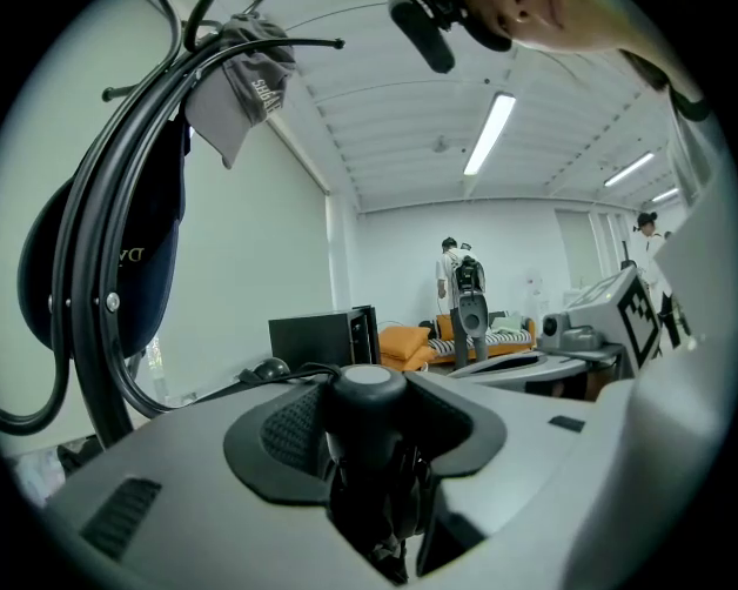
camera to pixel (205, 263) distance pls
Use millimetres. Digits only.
601
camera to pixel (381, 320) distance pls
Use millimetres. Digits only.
2986
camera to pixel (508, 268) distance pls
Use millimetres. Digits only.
2608
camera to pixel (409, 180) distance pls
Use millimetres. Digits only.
2502
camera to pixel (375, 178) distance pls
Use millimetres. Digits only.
2402
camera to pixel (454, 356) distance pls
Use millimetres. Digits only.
2268
